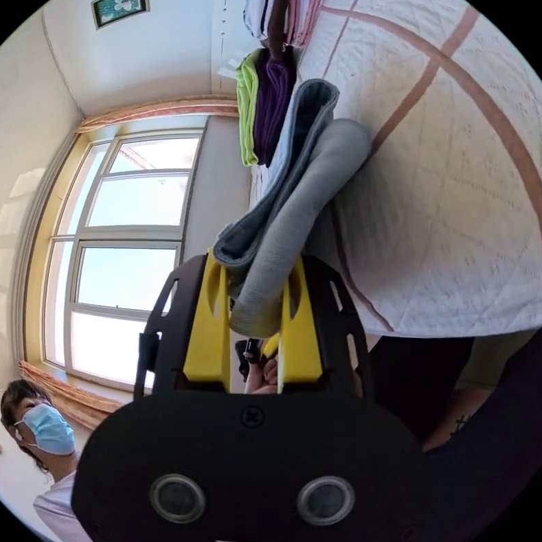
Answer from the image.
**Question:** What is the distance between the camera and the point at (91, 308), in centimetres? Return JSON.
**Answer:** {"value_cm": 110.3}

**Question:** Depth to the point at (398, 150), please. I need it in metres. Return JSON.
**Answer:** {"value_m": 0.100}

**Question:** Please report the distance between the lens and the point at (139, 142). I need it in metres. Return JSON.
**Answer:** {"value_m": 1.465}

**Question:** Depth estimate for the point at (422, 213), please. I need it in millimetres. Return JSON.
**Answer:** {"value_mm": 94}

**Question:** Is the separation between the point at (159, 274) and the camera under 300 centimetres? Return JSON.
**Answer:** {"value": true}

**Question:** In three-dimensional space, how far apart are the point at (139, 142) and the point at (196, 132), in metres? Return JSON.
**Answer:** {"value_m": 0.646}

